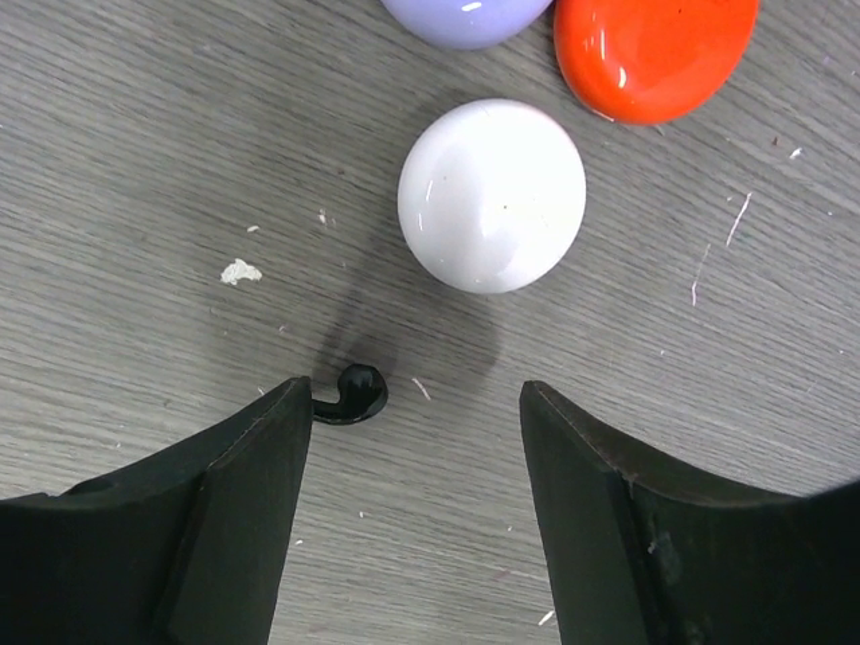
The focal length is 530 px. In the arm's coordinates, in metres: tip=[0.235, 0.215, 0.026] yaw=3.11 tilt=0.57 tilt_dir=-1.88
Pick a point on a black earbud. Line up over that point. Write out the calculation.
Black earbud: at (363, 389)
Where the gripper would land: (406, 369)
Error right in the picture ~ -0.014 m
Error up in the picture ~ -0.003 m
Picture right, in the arm's axes = (cos(yaw), sin(yaw)) = (cos(3.11), sin(3.11)) = (-1.000, 0.032)
Picture up, in the arm's axes = (-sin(yaw), cos(yaw)) = (-0.032, -1.000)
Move = error right * picture right + error up * picture up = -0.014 * (-1.000, 0.032) + (-0.003) * (-0.032, -1.000) = (0.014, 0.003) m
Goal = tip + move = (0.235, 0.215) + (0.014, 0.003) = (0.249, 0.218) m
Length of the move = sqrt(0.014**2 + 0.003**2) = 0.014 m
Lined up already (within 0.02 m)? 0.014 < 0.02, so yes
